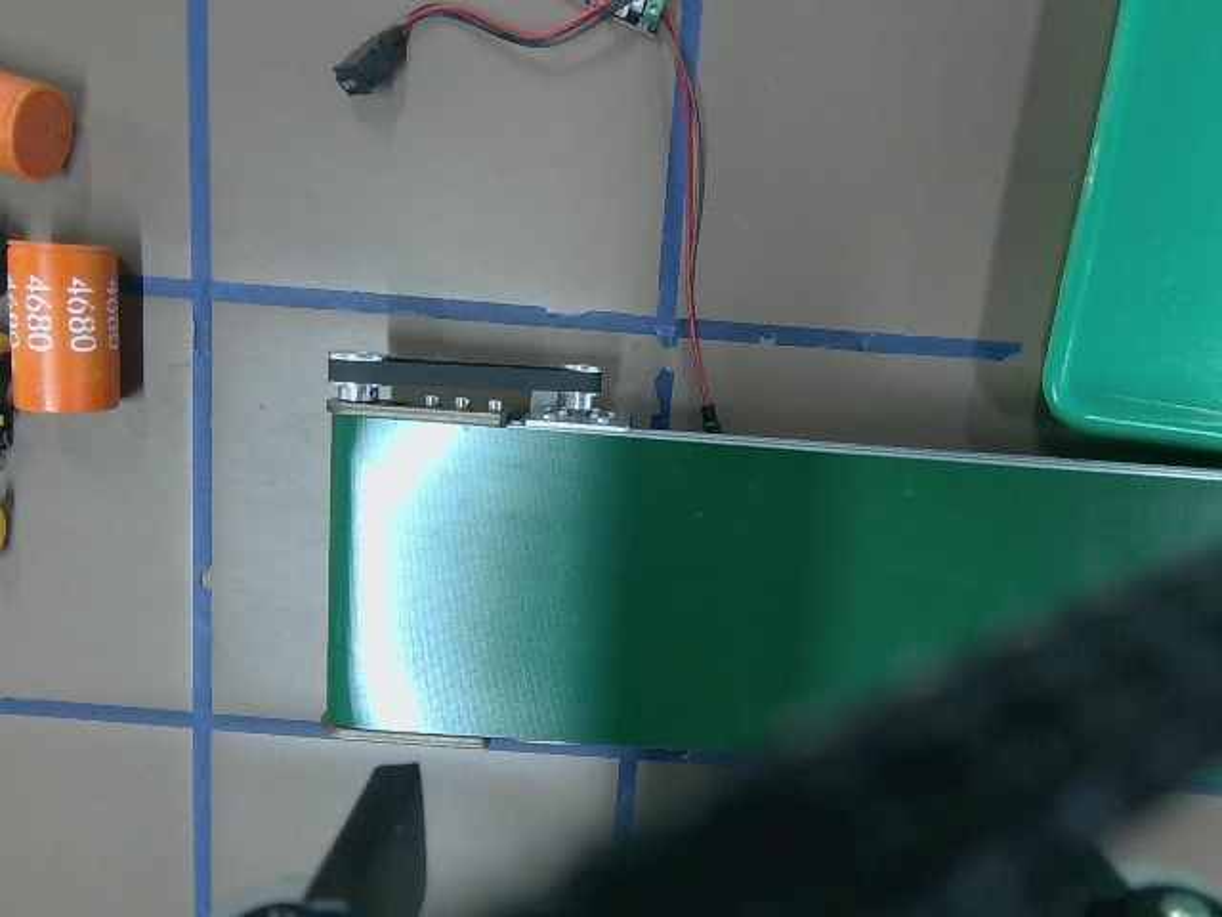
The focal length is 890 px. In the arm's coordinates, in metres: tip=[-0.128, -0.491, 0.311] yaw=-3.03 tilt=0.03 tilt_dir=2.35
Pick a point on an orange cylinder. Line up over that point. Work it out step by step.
Orange cylinder: pixel (62, 285)
Spot straight below the gripper: (638, 517)
Error right in the picture ≈ -0.266 m
Error up in the picture ≈ 0.110 m
Picture right, in the arm's axes = (cos(yaw), sin(yaw)) = (cos(-3.03), sin(-3.03)) = (-0.994, -0.111)
Picture up, in the arm's axes = (-sin(yaw), cos(yaw)) = (0.111, -0.994)
Move = error right × picture right + error up × picture up = -0.266 × (-0.994, -0.111) + 0.110 × (0.111, -0.994) = (0.277, -0.080) m
New position = tip + move = (-0.128, -0.491) + (0.277, -0.080) = (0.149, -0.571) m
Length of the move = √(0.277² + (-0.080)²) = 0.288 m
Lined up before moving (within 0.02 m)? 0.288 ≥ 0.02, so no
